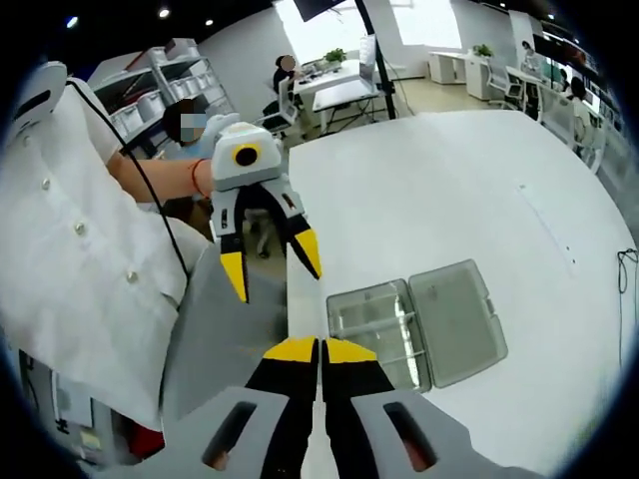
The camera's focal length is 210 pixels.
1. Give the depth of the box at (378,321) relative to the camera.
approximately 28.7 cm
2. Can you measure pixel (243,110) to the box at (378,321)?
approximately 377.9 cm
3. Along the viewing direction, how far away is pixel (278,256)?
approximately 141.3 cm
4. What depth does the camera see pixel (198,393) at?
approximately 19.0 cm
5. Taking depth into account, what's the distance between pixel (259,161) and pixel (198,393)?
approximately 29.9 cm
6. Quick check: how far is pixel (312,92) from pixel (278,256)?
approximately 160.9 cm
